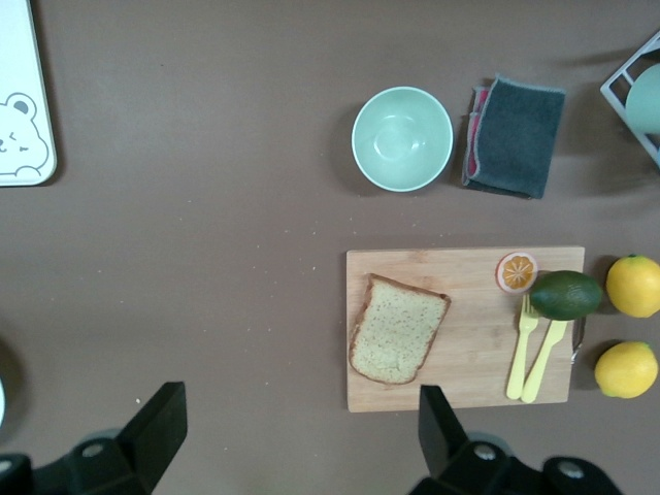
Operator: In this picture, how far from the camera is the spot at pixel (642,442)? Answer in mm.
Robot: 619 mm
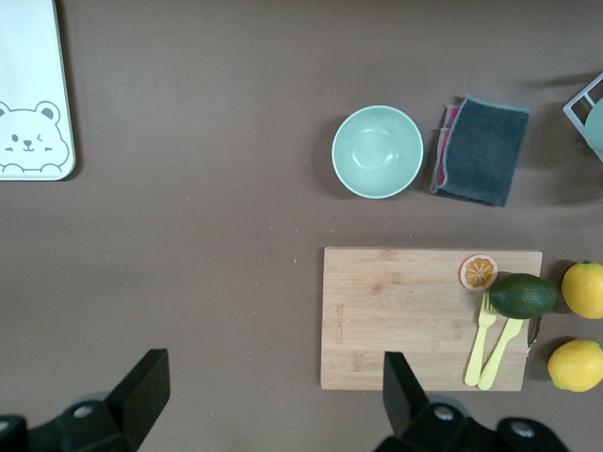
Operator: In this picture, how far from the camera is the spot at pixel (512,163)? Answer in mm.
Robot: 516 mm
